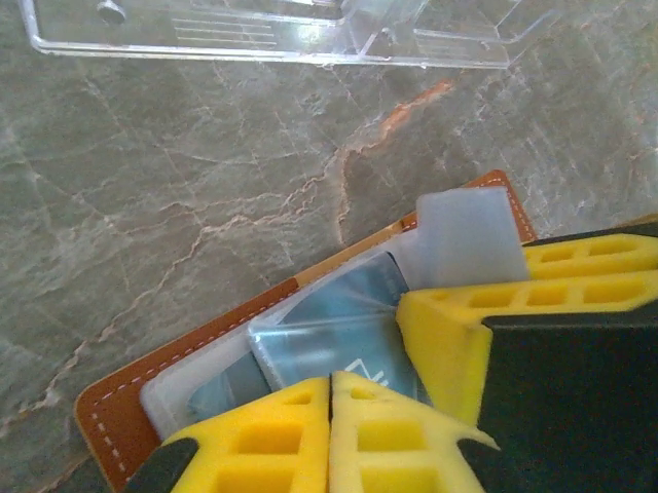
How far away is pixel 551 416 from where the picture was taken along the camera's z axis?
0.077 meters

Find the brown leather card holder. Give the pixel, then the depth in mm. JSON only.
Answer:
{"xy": [134, 390], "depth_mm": 87}

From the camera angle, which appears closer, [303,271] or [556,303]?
[556,303]

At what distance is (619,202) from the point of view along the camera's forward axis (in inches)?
8.95

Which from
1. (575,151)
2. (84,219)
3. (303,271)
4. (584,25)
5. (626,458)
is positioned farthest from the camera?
(584,25)

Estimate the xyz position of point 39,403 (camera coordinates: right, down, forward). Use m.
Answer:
(-0.057, 0.031, 0.080)

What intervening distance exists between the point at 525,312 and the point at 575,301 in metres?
0.010

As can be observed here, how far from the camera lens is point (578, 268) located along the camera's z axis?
98 millimetres

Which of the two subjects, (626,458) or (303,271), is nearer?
(626,458)

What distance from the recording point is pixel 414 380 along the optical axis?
116mm

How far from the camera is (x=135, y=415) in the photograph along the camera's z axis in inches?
3.37

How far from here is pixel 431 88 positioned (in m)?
0.166

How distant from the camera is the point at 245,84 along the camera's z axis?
0.122m

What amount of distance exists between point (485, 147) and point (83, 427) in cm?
17.2

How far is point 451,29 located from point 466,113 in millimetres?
43

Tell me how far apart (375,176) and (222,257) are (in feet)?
0.203

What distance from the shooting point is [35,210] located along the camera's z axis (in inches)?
3.44

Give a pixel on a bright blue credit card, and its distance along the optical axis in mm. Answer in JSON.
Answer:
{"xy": [329, 319], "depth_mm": 107}

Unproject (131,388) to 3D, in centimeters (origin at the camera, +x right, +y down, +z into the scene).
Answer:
(-4.2, 3.0, 8.6)
